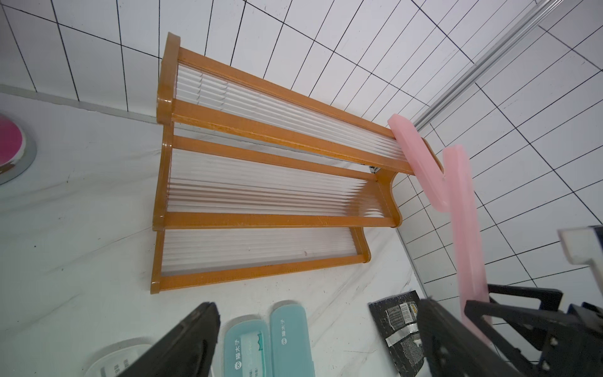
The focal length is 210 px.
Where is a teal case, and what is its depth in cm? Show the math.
Position in the image: (292, 354)
Edges: (271, 342), (309, 340)
Size in pixels = √((309 - 271)² + (342 - 340)²) = 38 px
Real size ≈ 7.7 cm
Distance from the camera = focal length × real size / size in pixels = 210 × 7.7 / 38 = 42.6 cm
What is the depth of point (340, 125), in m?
0.338
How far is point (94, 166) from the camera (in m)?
0.386
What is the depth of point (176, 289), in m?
0.360
